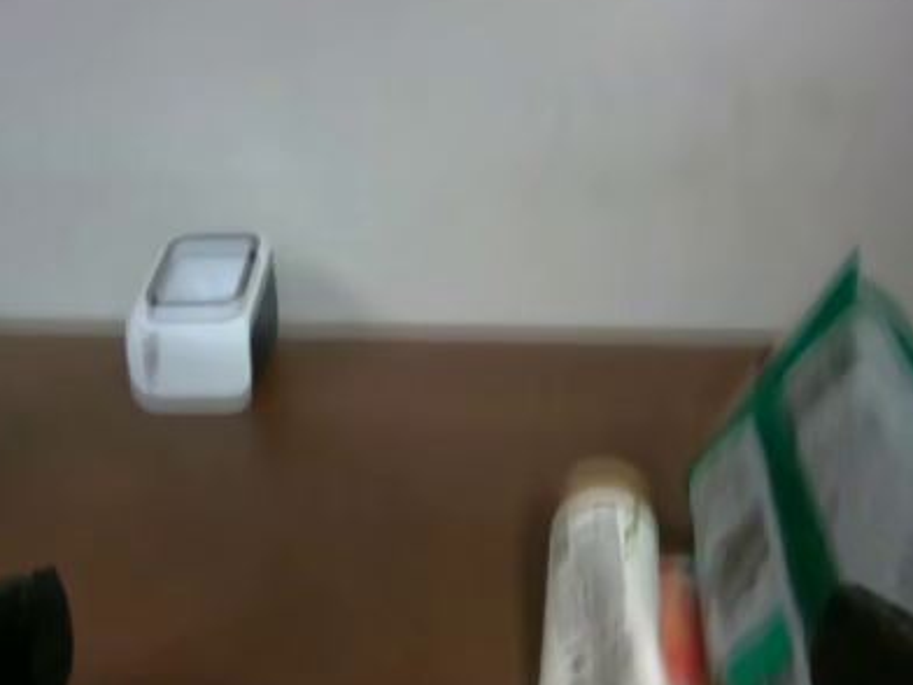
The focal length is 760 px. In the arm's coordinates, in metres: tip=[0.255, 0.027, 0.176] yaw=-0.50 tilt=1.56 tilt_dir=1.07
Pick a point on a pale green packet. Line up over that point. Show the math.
Pale green packet: pixel (844, 490)
Spot straight below the gripper: below the image
Error right in the image ≈ 0.131 m
Error up in the image ≈ 0.127 m
Image right, in the arm's axes = (cos(yaw), sin(yaw)) = (cos(-0.50), sin(-0.50)) = (0.878, -0.479)
Image up, in the arm's axes = (-sin(yaw), cos(yaw)) = (0.479, 0.878)
Move = error right × image right + error up × image up = 0.131 × (0.878, -0.479) + 0.127 × (0.479, 0.878) = (0.176, 0.049) m
Goal = tip + move = (0.255, 0.027) + (0.176, 0.049) = (0.431, 0.076) m
Length of the move = √(0.176² + 0.049²) = 0.183 m
Lined up before the move (within 0.02 m)? 0.183 ≥ 0.02, so no
